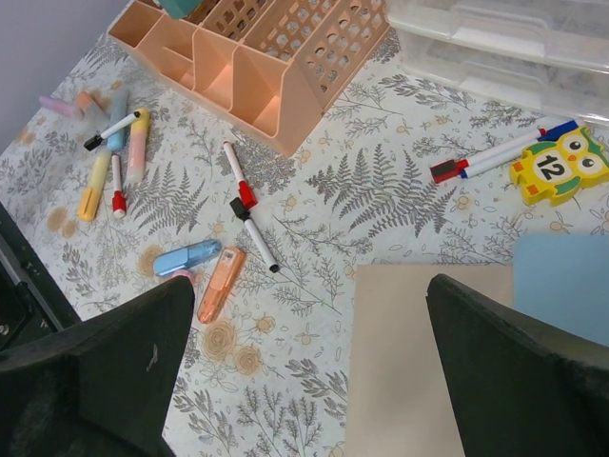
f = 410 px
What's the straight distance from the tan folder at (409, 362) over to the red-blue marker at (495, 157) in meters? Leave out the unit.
0.200
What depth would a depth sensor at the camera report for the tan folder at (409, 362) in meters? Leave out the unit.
0.332
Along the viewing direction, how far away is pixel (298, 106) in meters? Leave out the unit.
0.445
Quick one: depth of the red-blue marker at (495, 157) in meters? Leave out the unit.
0.374
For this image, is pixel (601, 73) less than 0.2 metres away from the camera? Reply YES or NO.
NO
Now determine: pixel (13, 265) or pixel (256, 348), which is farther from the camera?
pixel (13, 265)
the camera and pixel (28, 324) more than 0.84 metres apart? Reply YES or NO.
NO
